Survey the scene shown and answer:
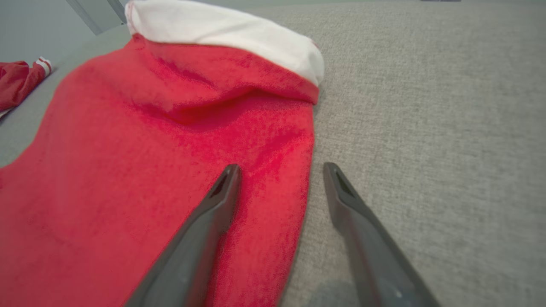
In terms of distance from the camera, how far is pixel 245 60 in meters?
0.096

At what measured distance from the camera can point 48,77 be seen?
0.298m

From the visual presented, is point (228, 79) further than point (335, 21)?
No

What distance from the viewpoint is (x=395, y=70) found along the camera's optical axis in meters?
0.131

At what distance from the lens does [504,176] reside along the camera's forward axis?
0.270 ft

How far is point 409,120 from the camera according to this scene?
10.7cm

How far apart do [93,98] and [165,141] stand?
44mm

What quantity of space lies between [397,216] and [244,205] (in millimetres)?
64

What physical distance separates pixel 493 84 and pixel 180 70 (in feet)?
0.543

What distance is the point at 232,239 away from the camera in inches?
3.41

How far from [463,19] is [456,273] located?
0.187 metres

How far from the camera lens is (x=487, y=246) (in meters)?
0.071

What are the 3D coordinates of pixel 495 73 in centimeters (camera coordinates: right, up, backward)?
(12.6, 4.5, -11.3)

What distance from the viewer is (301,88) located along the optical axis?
10.4cm

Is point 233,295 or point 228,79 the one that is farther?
point 228,79

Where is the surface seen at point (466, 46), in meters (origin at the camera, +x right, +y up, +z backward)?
(0.126, 0.069, -0.132)

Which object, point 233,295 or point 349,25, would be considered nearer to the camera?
point 233,295

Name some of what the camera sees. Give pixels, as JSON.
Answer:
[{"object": "garment", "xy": [170, 149]}]
